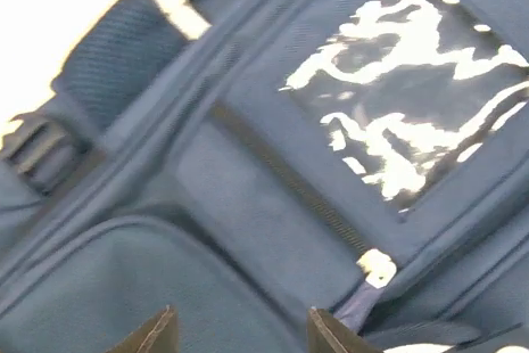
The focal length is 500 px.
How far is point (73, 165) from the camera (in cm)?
21.3
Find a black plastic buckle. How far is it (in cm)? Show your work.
Position in the image: (42, 150)
Opposite edges: (15, 171), (63, 124)
Size in the image = √((63 - 15)² + (171 - 124)²) = 67 px
True size ≈ 2.8 cm
Distance = focal length × true size / size in the image = 500 × 2.8 / 67 = 20.9 cm
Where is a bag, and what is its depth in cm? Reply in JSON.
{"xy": [354, 122], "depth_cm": 20.9}
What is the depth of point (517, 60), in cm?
19.9
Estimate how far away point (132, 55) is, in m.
0.21
